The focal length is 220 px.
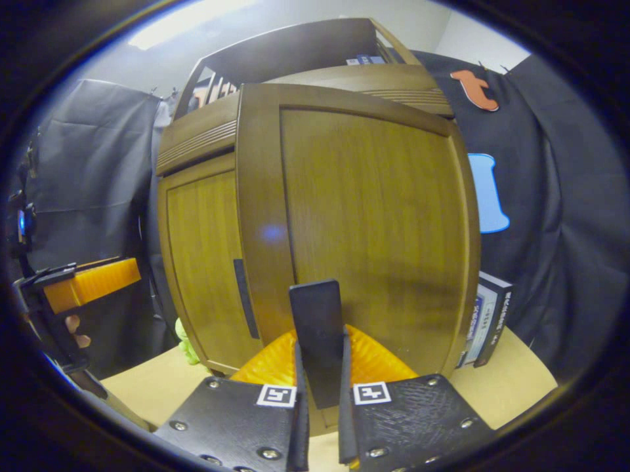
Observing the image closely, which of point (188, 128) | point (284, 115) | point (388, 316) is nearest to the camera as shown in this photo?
point (284, 115)

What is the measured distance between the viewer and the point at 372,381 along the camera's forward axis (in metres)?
0.072

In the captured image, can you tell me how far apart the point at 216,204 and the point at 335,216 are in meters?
0.228

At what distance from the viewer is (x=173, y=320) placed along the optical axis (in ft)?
2.189

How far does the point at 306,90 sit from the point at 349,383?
0.843 ft

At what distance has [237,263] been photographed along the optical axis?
0.272 meters

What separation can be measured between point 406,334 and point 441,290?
0.077 m

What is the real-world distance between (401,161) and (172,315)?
0.943m

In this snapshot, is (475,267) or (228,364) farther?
(228,364)

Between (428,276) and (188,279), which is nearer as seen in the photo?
(428,276)

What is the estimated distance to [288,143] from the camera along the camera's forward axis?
0.550ft

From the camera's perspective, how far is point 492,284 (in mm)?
336

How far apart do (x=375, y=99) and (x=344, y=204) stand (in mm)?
155

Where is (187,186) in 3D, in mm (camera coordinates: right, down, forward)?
(-234, -104, 325)

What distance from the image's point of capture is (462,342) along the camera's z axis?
244 mm

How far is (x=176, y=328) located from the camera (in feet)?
1.498

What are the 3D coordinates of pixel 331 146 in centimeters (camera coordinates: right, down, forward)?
(1.5, -9.3, 17.5)

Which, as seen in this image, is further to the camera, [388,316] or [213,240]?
[213,240]

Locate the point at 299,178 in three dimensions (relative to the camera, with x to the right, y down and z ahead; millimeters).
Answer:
(-13, -55, 172)

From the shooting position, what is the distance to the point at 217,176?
12.17 inches

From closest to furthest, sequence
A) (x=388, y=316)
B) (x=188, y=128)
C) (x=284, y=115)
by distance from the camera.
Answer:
(x=284, y=115) → (x=388, y=316) → (x=188, y=128)

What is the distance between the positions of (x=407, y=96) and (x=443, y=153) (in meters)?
0.118

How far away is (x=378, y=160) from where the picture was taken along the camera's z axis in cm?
19.2
